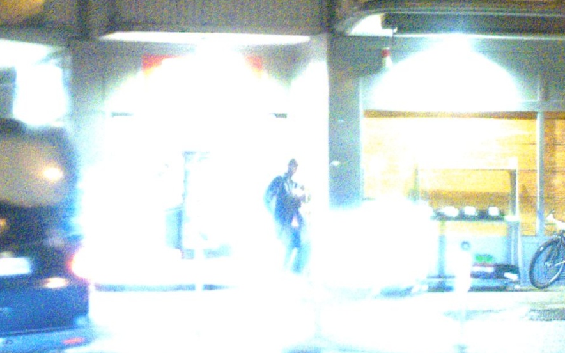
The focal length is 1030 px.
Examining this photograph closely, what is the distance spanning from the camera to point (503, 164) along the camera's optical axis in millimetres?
15038

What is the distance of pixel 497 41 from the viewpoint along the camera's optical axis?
49.4ft

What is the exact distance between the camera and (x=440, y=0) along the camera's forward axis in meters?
12.9

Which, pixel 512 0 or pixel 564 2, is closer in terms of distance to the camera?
pixel 564 2

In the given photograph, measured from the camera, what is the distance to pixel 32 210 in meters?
7.06

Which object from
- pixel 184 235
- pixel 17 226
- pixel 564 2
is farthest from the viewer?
pixel 184 235

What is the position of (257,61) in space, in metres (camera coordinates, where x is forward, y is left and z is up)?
(15.67, 0.38, 1.67)

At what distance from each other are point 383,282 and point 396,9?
3.51m

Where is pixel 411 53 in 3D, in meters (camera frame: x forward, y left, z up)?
(14.88, -1.85, 1.69)

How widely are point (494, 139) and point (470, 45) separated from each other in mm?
1355

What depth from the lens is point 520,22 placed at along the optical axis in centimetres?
1331

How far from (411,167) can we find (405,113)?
2.44 feet

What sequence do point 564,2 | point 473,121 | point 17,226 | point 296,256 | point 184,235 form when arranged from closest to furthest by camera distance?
point 17,226, point 564,2, point 296,256, point 473,121, point 184,235

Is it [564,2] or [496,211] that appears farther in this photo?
[496,211]

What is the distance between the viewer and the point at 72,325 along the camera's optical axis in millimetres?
7182

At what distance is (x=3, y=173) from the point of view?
7.11 m

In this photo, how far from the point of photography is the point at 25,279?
7.02m

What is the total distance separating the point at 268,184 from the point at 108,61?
3304 mm

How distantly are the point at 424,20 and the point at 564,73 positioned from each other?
10.2ft

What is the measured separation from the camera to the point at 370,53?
14750mm

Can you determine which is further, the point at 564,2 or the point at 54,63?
the point at 54,63

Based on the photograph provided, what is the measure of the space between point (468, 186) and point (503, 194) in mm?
523

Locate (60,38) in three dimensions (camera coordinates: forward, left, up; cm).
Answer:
(1533, 330, 196)
